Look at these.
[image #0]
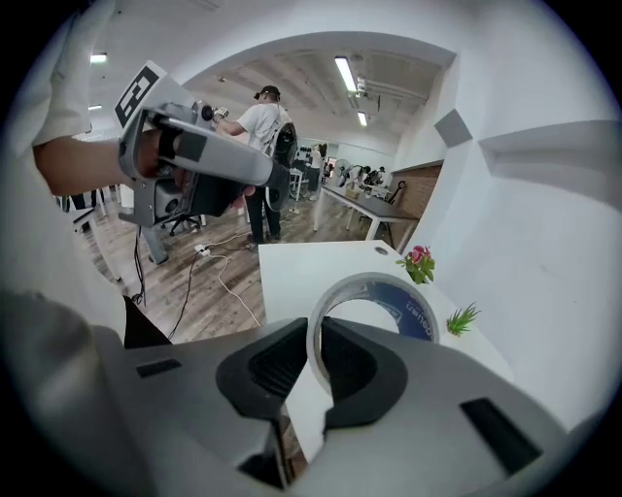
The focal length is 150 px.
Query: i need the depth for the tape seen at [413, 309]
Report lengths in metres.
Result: 0.104 m
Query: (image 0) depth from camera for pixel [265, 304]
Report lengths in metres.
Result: 0.317 m
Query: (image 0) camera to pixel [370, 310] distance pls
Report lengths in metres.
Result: 0.353 m
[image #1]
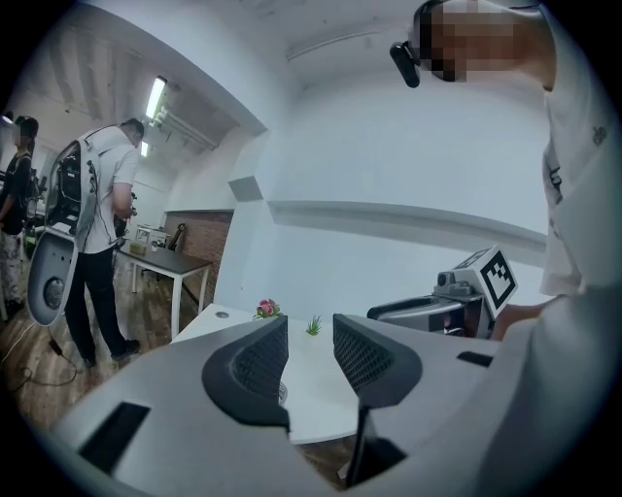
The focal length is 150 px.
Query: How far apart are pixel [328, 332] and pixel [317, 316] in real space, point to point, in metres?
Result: 0.252 m
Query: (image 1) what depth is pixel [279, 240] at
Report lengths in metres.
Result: 1.216 m
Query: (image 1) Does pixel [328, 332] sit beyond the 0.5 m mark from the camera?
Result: Yes
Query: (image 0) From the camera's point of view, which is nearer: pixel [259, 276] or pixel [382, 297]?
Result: Pixel [382, 297]
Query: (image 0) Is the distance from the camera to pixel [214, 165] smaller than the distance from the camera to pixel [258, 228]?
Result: Yes
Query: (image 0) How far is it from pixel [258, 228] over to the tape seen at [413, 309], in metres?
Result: 1.842 m
